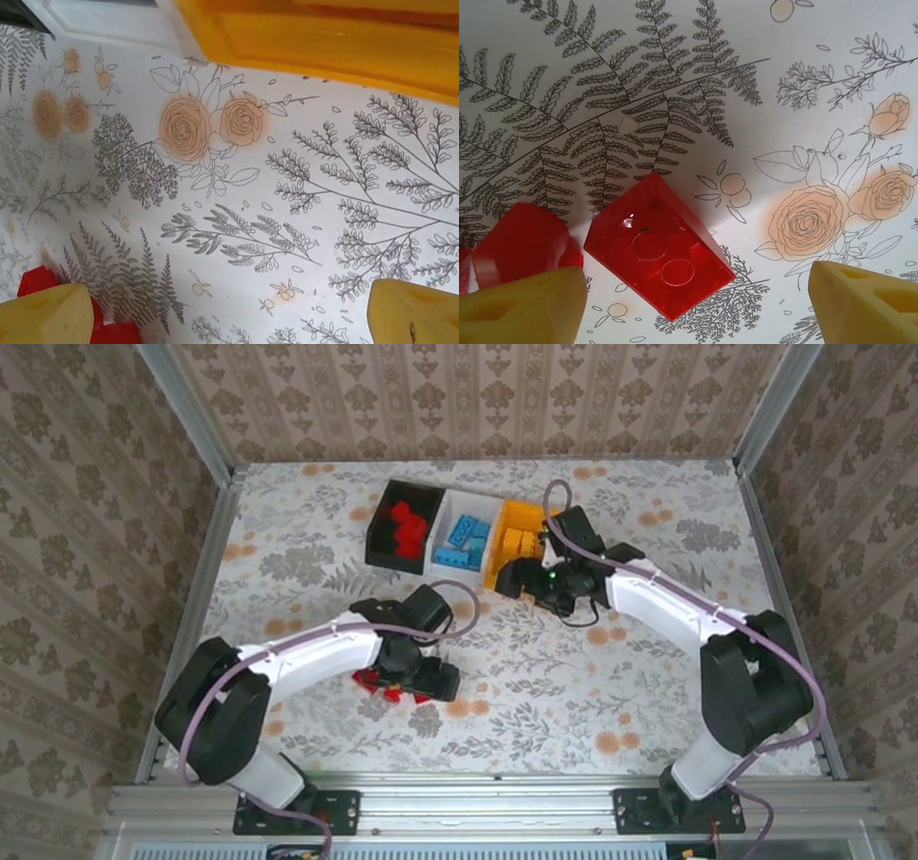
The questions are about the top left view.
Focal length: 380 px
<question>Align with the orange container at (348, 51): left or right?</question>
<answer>Right, I think.</answer>
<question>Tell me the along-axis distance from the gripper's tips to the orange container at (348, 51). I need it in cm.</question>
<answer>6.4 cm from the fingertips.</answer>
